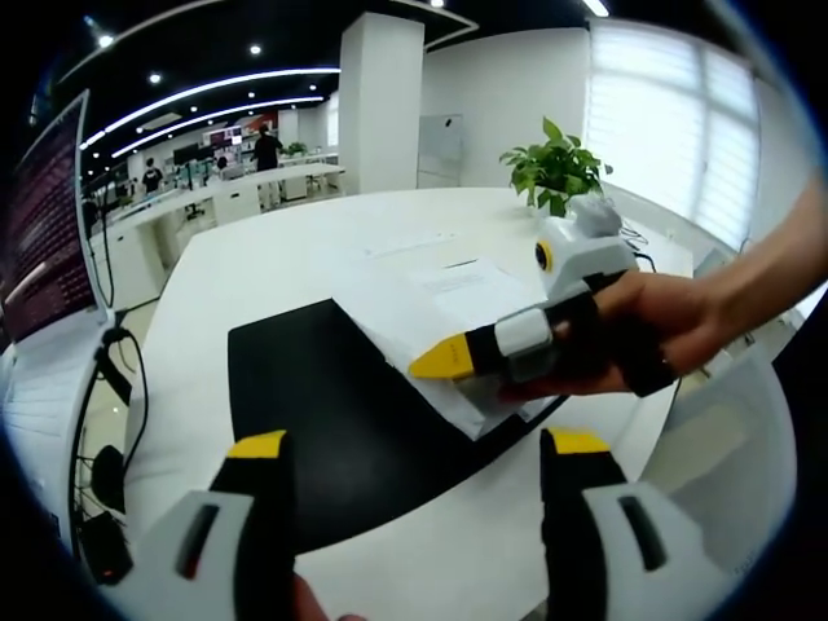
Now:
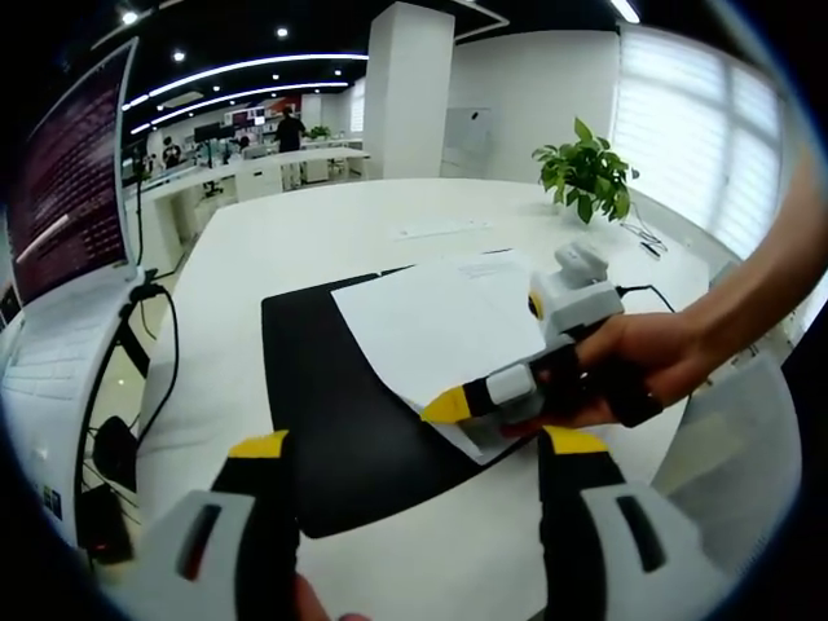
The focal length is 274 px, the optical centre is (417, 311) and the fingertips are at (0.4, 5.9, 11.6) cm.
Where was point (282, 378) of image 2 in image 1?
[249, 406]
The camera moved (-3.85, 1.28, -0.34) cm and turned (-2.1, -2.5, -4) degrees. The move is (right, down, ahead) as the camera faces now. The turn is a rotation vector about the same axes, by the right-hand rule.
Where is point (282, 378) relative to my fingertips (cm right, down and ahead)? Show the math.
In image 1: (249, 406)
Lens distortion: too large to triangulate
Estimated depth ≈ 25.4 cm
Right of the camera ≈ -14.0 cm
Down from the camera ≈ 7.0 cm
Offset = (right, down, depth) − fingertips = (-14.0, 7.0, 25.4) − (0.4, 5.9, 11.6) = (-14.4, 1.1, 13.8) cm
Would the fingertips close on that exact spot? no
